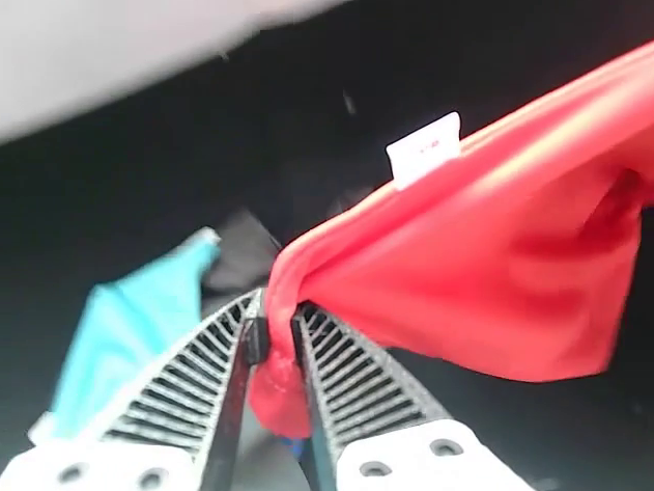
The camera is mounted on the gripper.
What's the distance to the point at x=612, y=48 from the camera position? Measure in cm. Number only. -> 36.7
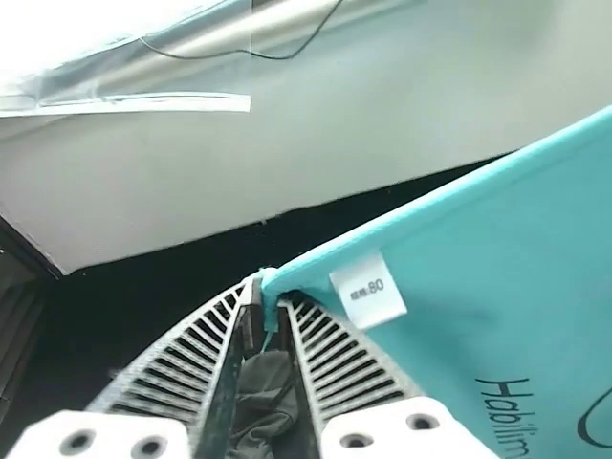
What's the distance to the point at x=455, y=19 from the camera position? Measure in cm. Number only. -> 38.9
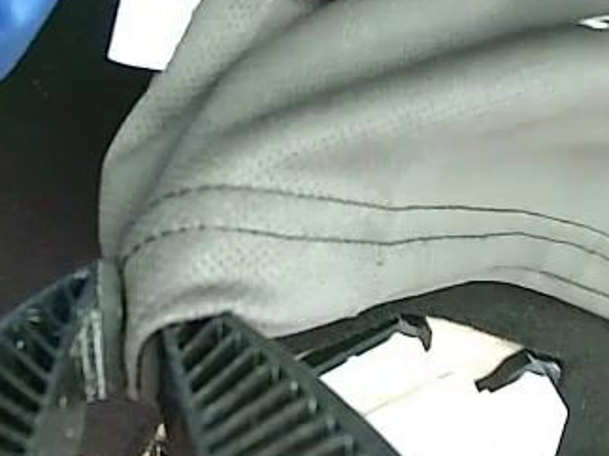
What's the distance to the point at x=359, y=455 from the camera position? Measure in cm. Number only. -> 9.4
